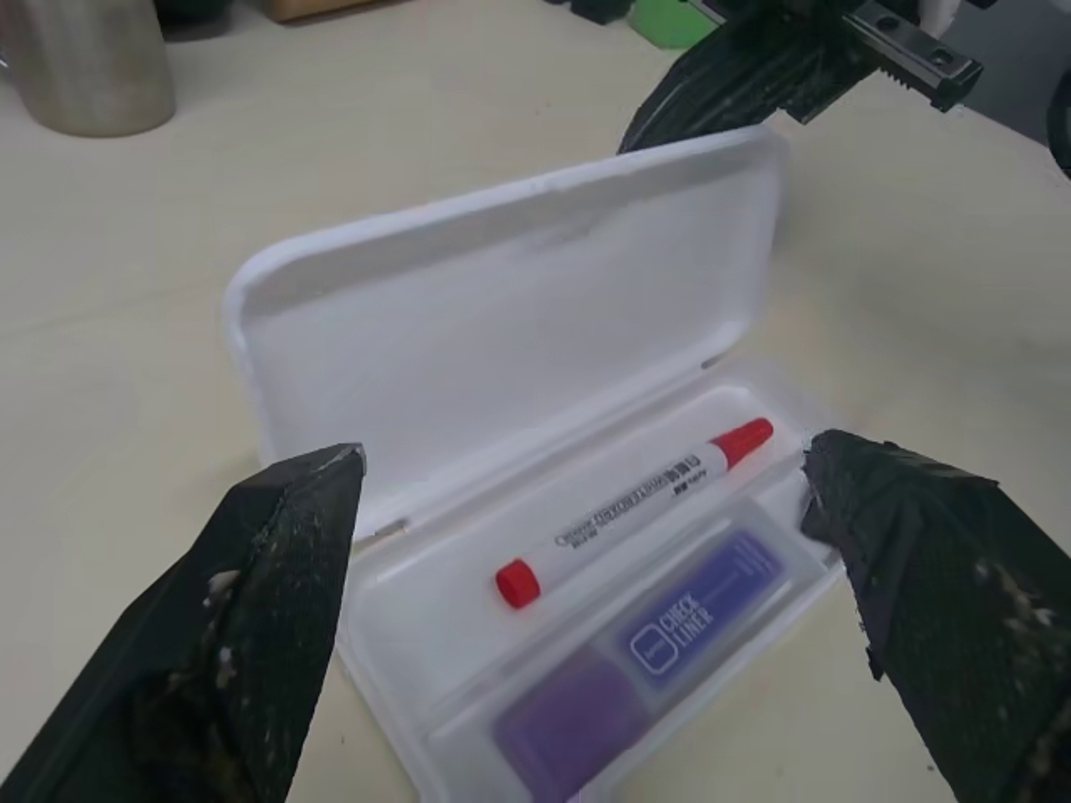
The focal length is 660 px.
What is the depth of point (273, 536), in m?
0.070
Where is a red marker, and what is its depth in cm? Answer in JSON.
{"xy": [526, 577], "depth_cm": 20.5}
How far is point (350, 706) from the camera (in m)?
0.181
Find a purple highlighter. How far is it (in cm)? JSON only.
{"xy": [611, 690], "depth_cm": 18.8}
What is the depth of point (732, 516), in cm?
23.5
